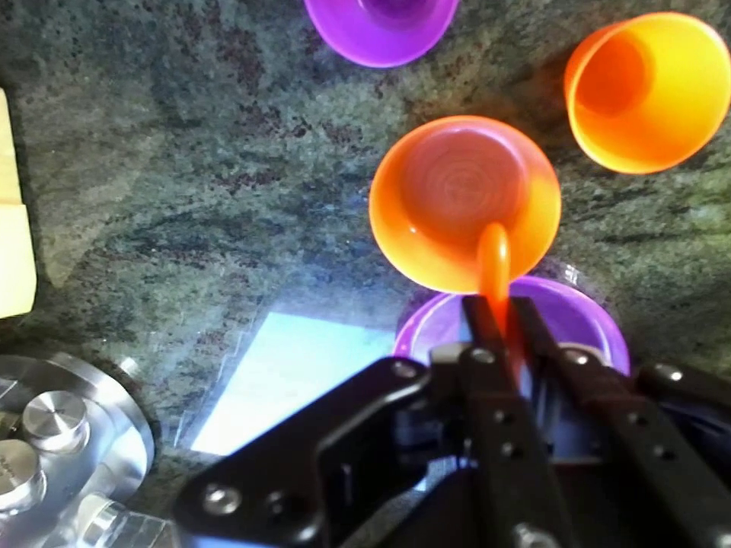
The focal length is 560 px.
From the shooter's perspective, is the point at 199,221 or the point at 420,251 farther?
the point at 199,221

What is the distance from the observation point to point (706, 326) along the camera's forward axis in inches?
16.20

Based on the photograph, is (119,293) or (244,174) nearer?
(244,174)

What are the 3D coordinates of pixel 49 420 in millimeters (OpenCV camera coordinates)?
(-249, 116, 454)

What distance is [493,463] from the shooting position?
3.31 inches

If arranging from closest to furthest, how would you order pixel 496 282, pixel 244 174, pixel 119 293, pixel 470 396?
pixel 470 396 < pixel 496 282 < pixel 244 174 < pixel 119 293

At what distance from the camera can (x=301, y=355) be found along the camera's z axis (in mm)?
482

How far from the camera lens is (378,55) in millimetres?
291

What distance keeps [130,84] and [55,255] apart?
0.544 ft

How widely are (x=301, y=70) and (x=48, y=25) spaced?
17.3 centimetres

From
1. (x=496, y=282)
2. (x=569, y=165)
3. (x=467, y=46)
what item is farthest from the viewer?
(x=569, y=165)

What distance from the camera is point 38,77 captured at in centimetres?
40.3

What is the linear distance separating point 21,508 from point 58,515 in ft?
0.177

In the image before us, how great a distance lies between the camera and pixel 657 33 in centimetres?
29.6

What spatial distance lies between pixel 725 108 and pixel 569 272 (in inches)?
6.61

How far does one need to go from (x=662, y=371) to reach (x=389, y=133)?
0.295 metres

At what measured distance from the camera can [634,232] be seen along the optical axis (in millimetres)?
387

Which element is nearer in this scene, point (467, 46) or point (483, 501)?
point (483, 501)

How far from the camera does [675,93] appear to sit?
317mm

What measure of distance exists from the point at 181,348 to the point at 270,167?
0.631 ft

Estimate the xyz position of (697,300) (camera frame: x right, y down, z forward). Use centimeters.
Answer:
(24.6, 2.0, 40.3)

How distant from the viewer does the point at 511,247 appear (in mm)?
381

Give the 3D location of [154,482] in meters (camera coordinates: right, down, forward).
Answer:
(-0.216, 0.214, 0.583)
